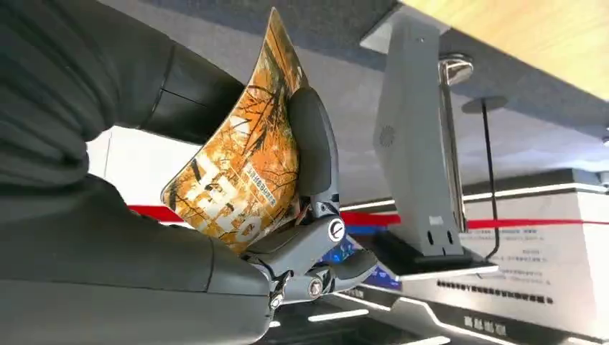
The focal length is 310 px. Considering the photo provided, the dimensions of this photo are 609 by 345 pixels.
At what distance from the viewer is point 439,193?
3.879 feet

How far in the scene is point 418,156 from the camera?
1.19 m

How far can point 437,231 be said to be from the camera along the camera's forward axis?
1.14 metres

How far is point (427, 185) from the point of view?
1.17 metres

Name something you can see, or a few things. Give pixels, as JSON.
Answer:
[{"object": "orange printed card", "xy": [238, 173]}]

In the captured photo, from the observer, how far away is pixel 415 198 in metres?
1.15

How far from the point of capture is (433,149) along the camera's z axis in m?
1.21

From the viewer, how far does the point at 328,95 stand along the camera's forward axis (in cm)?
197.9
